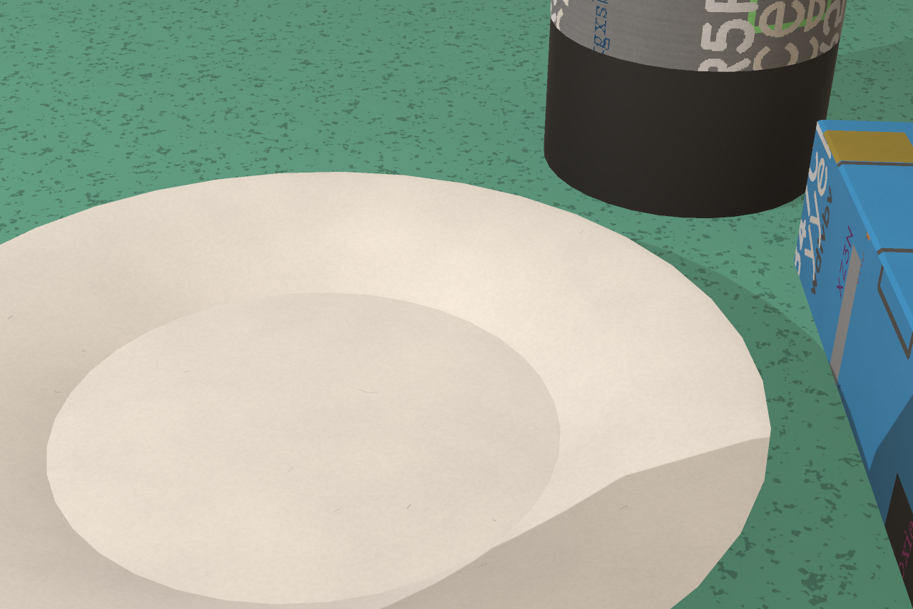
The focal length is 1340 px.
> I want to know how far the point at (391, 223) is from the plate located at (362, 405). Report lengths in cm.
6.2
> I want to know how far the point at (643, 575) is from the point at (181, 423). Report lengths in cm.
9.8
> I want to know how far the point at (302, 453) is from the point at (347, 215). Report lengths in cm.
8.1
> I want to know how far the point at (531, 268) is from the point at (116, 446). Report lengths in cm.
9.9
> Give the depth of the plate located at (362, 405) relative to the camera. Report lengths in cm.
26.6
